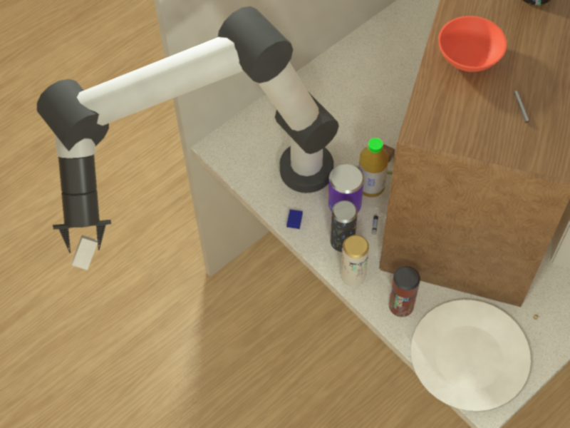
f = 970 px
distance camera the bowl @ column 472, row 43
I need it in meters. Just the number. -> 1.76
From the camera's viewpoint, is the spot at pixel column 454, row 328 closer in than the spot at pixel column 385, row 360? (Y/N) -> Y
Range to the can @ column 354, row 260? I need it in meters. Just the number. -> 1.94
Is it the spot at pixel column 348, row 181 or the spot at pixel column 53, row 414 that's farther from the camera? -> spot at pixel column 53, row 414
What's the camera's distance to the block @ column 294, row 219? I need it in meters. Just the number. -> 2.11
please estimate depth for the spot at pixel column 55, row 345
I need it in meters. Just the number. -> 2.68
